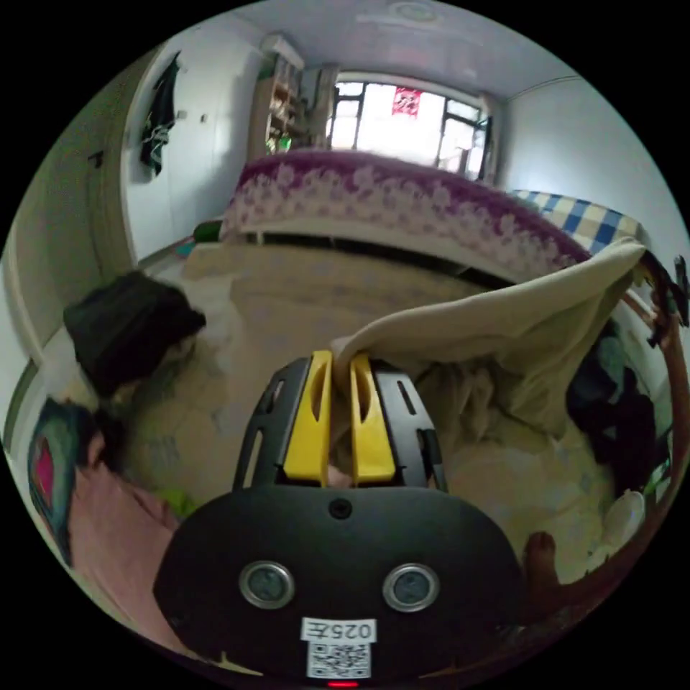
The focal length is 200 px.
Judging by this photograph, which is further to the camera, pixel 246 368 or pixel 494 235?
pixel 494 235

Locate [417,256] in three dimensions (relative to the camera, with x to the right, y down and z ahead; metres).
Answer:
(0.312, -0.430, 0.825)

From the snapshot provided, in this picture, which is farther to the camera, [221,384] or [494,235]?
[494,235]

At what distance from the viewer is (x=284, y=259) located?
79.9cm

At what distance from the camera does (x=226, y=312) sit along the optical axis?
0.60 m

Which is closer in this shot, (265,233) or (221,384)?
(221,384)

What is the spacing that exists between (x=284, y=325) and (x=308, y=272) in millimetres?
309

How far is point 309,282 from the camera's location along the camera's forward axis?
2.474 feet

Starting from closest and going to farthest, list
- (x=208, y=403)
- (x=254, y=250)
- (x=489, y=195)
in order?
(x=208, y=403), (x=489, y=195), (x=254, y=250)

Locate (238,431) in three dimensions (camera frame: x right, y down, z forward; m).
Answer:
(-0.212, 0.153, 0.340)

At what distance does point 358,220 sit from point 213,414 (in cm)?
80.4

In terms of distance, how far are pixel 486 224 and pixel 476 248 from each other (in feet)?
0.38

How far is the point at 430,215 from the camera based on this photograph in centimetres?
64.6

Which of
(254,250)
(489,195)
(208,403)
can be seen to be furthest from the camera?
(254,250)

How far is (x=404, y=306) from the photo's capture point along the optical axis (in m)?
0.73

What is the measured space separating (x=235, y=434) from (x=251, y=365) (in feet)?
0.59

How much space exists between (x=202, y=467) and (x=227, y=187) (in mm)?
2461

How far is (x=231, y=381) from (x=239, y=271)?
1.861ft

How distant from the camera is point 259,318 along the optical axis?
593 mm

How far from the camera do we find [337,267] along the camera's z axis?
0.80m

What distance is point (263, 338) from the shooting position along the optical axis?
1.758ft

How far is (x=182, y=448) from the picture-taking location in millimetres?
295

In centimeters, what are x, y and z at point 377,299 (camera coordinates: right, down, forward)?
(10.7, -19.5, 72.8)
